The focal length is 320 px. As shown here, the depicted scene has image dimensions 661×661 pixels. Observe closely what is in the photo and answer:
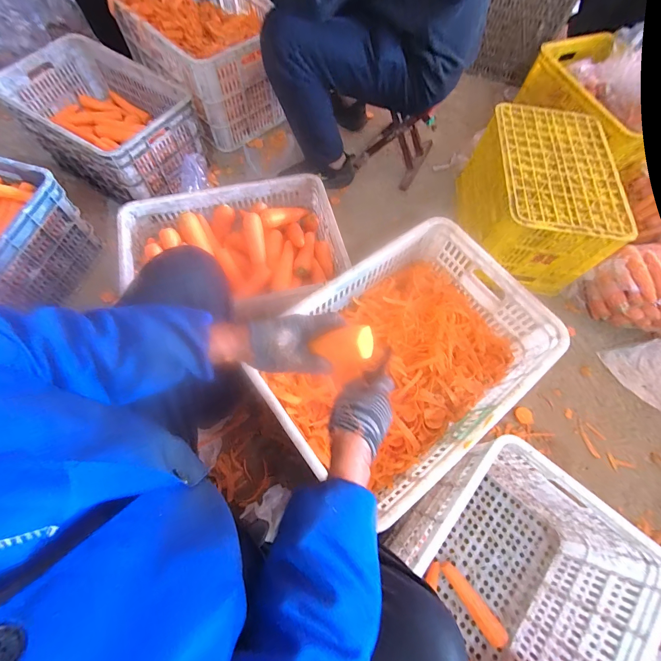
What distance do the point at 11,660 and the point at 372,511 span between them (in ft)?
0.961

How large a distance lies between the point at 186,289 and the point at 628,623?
3.237ft

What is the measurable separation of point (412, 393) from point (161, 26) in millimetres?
1546

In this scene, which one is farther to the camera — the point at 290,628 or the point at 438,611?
the point at 438,611

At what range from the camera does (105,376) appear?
33.9 centimetres

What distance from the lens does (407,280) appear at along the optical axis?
88.0cm

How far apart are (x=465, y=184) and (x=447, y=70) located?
1.450ft

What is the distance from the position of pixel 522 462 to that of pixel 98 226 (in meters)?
1.462

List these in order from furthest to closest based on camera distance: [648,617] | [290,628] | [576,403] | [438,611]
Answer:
[576,403]
[648,617]
[438,611]
[290,628]

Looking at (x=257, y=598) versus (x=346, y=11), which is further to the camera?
(x=346, y=11)

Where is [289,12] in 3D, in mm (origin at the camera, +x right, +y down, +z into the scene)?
(-99, -769, 763)

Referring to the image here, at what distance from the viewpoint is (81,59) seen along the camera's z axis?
3.545 ft

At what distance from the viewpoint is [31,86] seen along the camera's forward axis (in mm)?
1038

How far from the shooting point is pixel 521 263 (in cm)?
102.1

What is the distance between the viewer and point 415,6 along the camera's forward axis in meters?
0.758

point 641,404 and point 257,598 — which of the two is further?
point 641,404

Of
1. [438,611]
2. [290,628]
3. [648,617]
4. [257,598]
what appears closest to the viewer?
[290,628]

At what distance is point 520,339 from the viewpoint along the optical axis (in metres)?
0.813

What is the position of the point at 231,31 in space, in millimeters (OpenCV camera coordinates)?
(-374, -1127, 1191)

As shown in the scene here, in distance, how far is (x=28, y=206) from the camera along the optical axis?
0.802 m

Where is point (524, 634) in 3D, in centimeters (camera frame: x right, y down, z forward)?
(44.3, 69.7, 72.1)

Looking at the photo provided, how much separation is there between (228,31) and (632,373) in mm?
1891

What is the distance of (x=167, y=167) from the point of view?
1070 mm
